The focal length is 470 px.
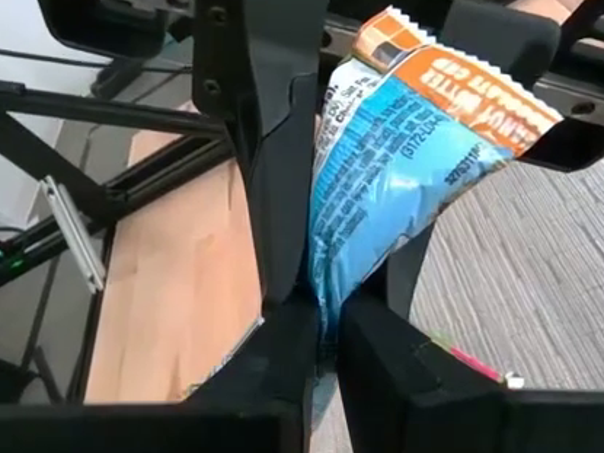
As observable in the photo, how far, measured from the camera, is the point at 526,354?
0.956 feet

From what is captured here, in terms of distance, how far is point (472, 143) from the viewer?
0.267 ft

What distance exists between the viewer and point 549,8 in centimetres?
44.0

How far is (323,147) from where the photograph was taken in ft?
0.306

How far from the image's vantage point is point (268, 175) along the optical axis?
0.093 meters

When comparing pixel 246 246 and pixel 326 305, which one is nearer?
pixel 326 305

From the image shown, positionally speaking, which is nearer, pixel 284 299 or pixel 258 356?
pixel 258 356

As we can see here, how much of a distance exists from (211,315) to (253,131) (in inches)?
14.61

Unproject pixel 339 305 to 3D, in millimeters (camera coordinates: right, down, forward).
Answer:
(7, 15, 92)

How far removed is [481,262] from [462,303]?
33mm

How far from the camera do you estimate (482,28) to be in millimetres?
107

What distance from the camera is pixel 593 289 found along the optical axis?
29.3cm

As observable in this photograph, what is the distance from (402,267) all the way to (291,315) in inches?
1.35

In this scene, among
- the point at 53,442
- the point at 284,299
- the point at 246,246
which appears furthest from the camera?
the point at 246,246

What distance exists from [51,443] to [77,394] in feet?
1.718

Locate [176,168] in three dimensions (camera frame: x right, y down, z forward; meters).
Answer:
(-0.166, -0.077, 0.609)

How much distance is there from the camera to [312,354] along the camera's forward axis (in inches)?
2.88

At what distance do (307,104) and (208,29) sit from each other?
0.038 meters

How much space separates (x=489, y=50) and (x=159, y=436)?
0.106 metres

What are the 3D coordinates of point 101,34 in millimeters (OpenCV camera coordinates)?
(-63, -60, 142)

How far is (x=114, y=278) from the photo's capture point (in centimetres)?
56.9

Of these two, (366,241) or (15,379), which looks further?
(15,379)

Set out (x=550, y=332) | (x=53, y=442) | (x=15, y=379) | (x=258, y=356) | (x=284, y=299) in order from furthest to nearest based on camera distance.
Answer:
(x=15, y=379) → (x=550, y=332) → (x=284, y=299) → (x=258, y=356) → (x=53, y=442)
